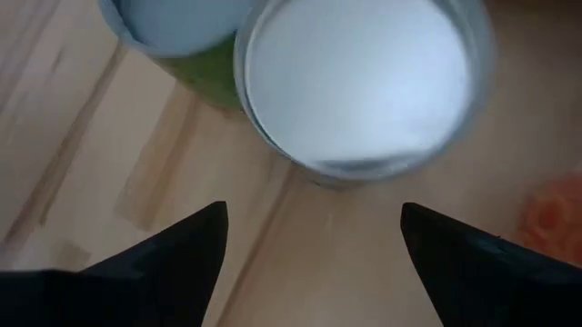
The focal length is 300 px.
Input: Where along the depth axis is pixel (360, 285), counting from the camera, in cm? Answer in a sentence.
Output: The camera is separated from pixel (360, 285) by 17.0 cm.
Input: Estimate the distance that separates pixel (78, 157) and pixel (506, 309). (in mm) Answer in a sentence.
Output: The straight-line distance between pixel (78, 157) and pixel (506, 309) is 237 mm.
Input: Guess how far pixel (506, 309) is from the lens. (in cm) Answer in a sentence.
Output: Seen from the camera, pixel (506, 309) lies at a depth of 6.2 cm.
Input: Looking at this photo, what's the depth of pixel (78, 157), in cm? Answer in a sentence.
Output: Measured from the camera, pixel (78, 157) is 19.8 cm away.
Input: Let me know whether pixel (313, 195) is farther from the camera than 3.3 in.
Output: Yep.
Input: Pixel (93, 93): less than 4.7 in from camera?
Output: Nope.
